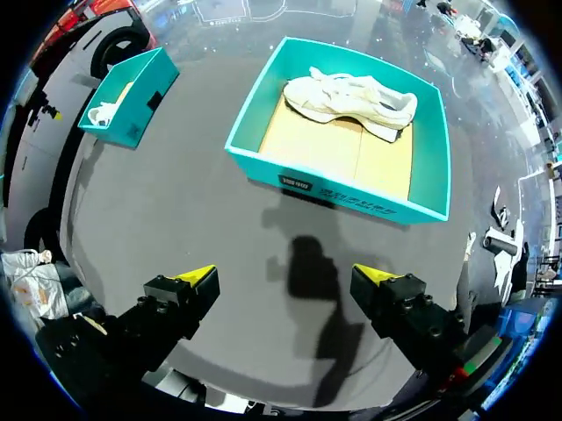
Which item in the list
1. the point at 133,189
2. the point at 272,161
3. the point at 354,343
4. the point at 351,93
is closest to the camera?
the point at 272,161

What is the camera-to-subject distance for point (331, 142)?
14.94 inches

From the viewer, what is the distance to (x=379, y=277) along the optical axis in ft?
0.294

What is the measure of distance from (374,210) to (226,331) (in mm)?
408

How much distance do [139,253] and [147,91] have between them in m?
0.469

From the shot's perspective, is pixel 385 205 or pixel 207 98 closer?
pixel 385 205

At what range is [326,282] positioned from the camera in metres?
0.345

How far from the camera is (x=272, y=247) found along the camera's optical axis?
0.362 m

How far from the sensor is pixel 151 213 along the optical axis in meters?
0.387

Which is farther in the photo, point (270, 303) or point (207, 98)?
point (207, 98)

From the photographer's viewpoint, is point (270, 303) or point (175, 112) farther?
point (175, 112)

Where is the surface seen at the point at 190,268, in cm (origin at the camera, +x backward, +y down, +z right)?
(-36.2, 15.1, -21.4)

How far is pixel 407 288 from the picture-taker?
69 millimetres

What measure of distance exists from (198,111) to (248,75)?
0.574 ft

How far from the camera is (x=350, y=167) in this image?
368 millimetres

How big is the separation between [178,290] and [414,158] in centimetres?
47.5

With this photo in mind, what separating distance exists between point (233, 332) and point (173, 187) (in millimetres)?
371

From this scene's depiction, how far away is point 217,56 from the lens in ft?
1.513

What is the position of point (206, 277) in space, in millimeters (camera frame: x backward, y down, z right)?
(-99, 46, -47)

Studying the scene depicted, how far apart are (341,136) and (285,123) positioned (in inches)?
4.97

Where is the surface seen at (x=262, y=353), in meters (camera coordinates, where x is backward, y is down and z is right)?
(-0.322, 0.352, -0.053)

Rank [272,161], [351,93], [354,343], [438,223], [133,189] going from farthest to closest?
[133,189]
[438,223]
[354,343]
[351,93]
[272,161]

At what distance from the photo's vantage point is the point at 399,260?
341mm
